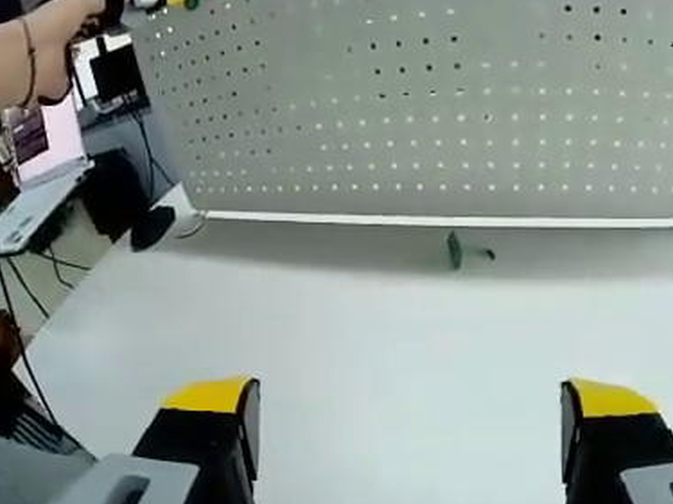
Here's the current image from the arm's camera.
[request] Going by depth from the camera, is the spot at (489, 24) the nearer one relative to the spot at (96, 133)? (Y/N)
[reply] Y
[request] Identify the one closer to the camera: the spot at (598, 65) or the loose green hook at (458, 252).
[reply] The spot at (598, 65) is in front.
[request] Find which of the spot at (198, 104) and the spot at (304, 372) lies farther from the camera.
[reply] That would be the spot at (198, 104).
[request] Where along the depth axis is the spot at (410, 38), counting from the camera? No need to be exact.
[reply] The camera is 12 inches from the spot at (410, 38).
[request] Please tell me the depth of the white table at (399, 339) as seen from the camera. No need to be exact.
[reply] Close to 12 inches.
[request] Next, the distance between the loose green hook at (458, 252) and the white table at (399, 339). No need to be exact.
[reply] Best guess: 4 inches.
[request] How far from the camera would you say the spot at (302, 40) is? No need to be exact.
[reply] Estimated at 13 inches.
